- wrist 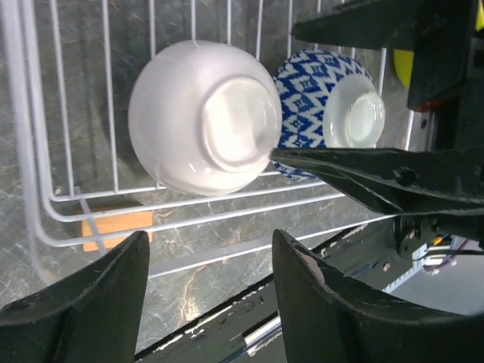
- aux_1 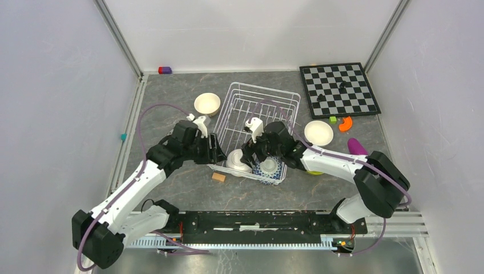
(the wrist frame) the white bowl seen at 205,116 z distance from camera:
199 millimeters
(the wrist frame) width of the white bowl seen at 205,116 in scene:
102 millimeters
